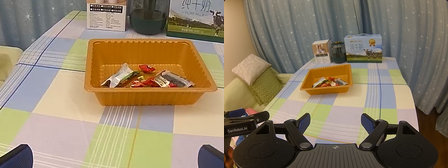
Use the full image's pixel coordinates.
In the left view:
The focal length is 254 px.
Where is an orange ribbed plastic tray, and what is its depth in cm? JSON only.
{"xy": [150, 96], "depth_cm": 51.5}
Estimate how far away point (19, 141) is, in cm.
45.1
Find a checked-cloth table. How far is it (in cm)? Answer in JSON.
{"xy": [136, 142], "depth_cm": 46.1}
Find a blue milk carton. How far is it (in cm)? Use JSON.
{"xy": [209, 12], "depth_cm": 76.0}
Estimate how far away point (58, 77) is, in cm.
62.5
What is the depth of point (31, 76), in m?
0.625
